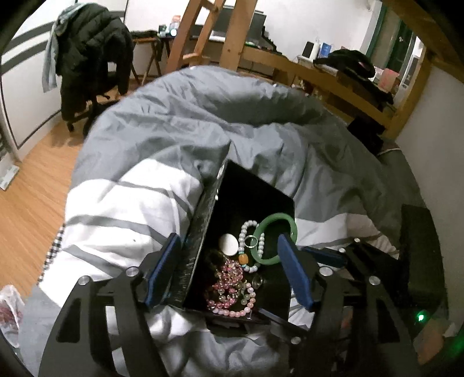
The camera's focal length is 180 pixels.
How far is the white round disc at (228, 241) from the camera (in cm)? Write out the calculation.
Physical size ≈ 3.0 cm
Opposite edges: (228, 233), (228, 255)
Size in pixels = 255 - 233 = 22 px
Depth = focal length * physical size / size in pixels = 180 * 3.0 / 22 = 24.5 cm
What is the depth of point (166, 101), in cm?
33.6
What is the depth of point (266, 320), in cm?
13.1
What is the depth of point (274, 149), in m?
0.30
